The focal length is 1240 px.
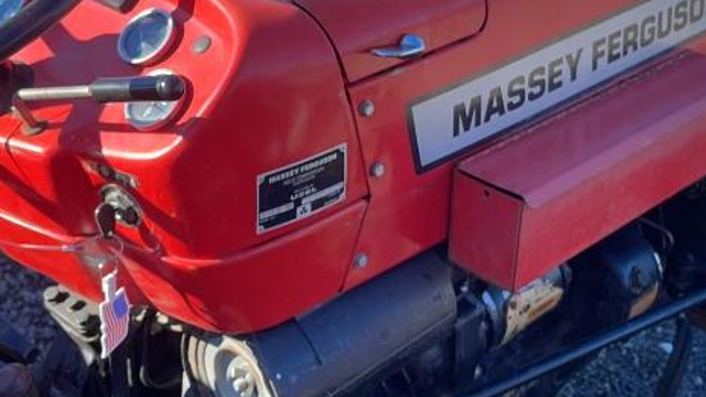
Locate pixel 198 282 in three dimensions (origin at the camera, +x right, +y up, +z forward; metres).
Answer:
(-0.19, -0.10, 1.55)

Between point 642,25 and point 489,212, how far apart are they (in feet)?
1.53

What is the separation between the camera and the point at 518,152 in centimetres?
177

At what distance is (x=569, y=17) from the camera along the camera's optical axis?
183 cm

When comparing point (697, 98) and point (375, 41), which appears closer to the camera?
point (375, 41)

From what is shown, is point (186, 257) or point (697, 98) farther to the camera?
point (697, 98)

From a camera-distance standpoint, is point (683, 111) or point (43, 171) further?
point (683, 111)

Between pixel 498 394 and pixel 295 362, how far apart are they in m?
0.41

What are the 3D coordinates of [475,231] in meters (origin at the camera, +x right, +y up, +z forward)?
(0.17, -0.05, 1.75)

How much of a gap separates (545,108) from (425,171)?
0.26 meters

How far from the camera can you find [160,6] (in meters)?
1.54

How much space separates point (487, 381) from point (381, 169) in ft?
1.96

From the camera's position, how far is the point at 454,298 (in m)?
1.83

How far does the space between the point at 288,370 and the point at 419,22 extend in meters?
0.49

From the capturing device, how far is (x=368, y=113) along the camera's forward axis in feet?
5.25

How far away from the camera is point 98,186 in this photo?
5.13 feet

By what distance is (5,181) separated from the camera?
1.68 meters

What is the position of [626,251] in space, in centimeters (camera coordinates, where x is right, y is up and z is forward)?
(46, -9, 211)

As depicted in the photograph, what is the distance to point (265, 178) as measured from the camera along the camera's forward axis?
1.51 m

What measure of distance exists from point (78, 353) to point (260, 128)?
0.69m

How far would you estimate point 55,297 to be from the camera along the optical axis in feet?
6.39
